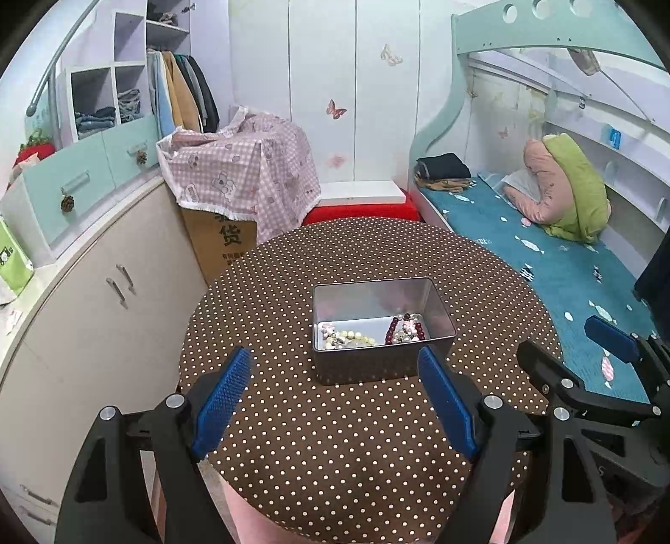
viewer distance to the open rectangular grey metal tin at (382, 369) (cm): 26.1
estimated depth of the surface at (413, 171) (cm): 164.4
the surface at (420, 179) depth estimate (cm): 153.1
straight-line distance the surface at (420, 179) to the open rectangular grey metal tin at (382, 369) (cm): 152.6
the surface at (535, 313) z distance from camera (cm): 33.1
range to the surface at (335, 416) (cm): 24.6
